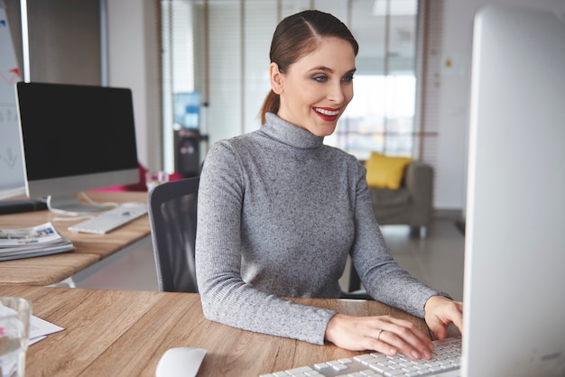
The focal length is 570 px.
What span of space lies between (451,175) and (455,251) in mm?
1740

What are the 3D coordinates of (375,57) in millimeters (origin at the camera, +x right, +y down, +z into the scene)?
(1054, -1496, 6477)

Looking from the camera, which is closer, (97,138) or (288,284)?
(288,284)

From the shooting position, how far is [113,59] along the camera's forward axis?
226 inches

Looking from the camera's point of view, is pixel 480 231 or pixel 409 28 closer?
pixel 480 231

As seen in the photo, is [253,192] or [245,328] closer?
[245,328]

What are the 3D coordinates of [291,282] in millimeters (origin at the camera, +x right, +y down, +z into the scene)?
(23, 232, 1398)

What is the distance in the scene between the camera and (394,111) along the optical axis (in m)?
6.52

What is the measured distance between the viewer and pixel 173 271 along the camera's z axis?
1.56 metres

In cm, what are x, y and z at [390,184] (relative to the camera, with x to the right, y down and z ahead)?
(104, -4, 549)

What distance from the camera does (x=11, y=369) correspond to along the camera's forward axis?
74cm

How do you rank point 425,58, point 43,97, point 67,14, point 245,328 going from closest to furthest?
1. point 245,328
2. point 43,97
3. point 67,14
4. point 425,58

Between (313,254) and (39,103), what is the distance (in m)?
1.32

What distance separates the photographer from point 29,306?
0.76m

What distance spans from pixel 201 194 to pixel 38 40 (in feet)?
12.8

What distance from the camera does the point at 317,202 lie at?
4.66 feet

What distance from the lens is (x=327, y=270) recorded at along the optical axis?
1427 millimetres

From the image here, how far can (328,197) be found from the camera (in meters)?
1.44

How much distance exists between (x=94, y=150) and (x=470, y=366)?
2096 mm

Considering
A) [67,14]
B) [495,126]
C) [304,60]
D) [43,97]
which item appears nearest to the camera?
[495,126]

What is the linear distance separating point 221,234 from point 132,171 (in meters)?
1.56

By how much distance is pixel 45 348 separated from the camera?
0.96 m

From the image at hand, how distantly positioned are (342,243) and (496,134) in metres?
0.90
